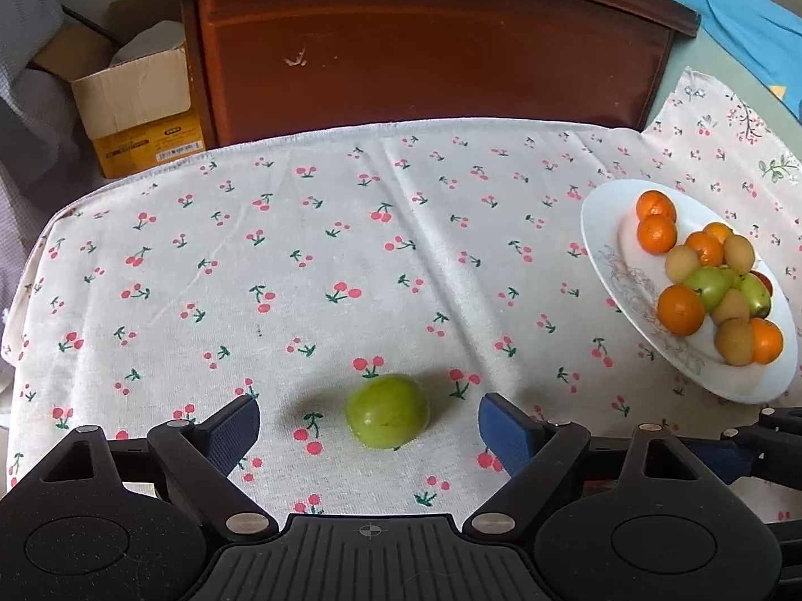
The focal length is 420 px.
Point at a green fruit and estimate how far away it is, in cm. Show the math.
Position in the image: (388, 412)
Endpoints: (352, 432), (422, 390)
Size in the image = √((422 - 352)² + (432 - 390)²) = 82 px
Physical size ≈ 3.1 cm
Distance = focal length × physical size / size in the image = 420 × 3.1 / 82 = 15.9 cm
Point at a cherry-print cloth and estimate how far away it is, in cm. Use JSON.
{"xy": [288, 273], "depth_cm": 22.2}
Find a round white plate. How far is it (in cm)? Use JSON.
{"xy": [631, 275], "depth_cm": 22.7}
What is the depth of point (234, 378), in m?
0.180
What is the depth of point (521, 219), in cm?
26.1
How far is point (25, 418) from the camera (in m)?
0.151
